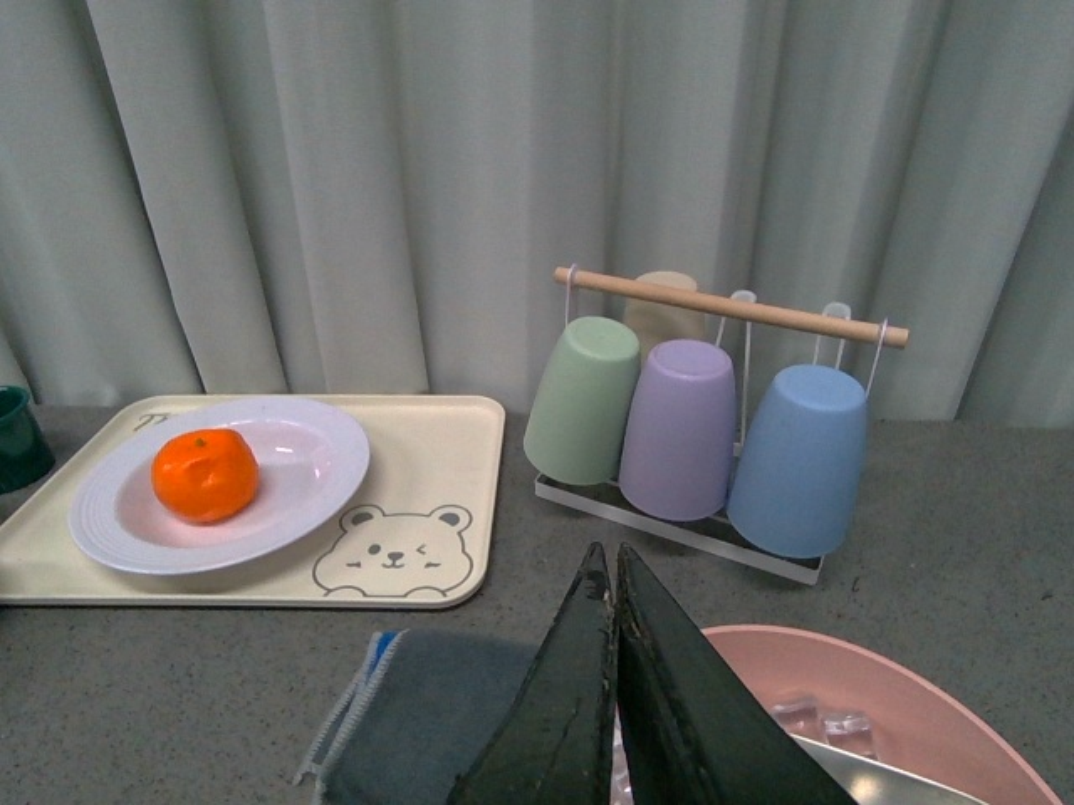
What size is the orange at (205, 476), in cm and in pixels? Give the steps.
Actual span ≈ 7.2 cm
Endpoints: (191, 433), (220, 520)
Span in pixels = √((220 − 191)² + (520 − 433)²) = 92 px
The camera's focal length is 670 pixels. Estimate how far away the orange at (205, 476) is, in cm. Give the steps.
Depth = focal length × actual span / span in pixels = 670 × 7.2 / 92 = 52.4 cm
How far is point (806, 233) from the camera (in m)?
0.60
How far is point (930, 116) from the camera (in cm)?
56.3
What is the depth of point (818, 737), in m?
0.30
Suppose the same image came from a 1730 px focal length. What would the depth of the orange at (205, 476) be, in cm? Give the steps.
Depth = focal length × actual span / span in pixels = 1730 × 7.2 / 92 = 135.4 cm
